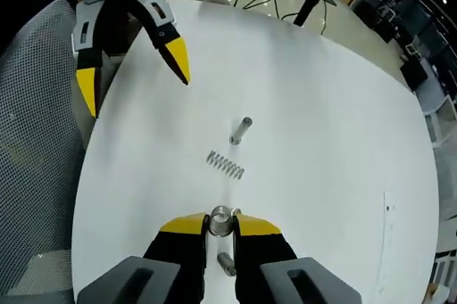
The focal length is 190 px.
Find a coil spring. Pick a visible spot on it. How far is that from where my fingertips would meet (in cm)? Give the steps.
Where the fingertips would meet: at (222, 220), depth ≈ 12.5 cm
Coil spring: at (216, 160), depth ≈ 25.2 cm
Ahead = object depth - fingertip depth = 25.2 - 12.5 = 12.7 cm
Right of the fingertips ≈ -0.4 cm
Down from the fingertips ≈ -2.6 cm
Distance = √(ahead² + right² + down²) = √(12.7² + (-0.4)² + (-2.6)²) = 13.0 cm
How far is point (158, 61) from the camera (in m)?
0.305
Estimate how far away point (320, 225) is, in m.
0.237
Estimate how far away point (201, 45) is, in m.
0.335
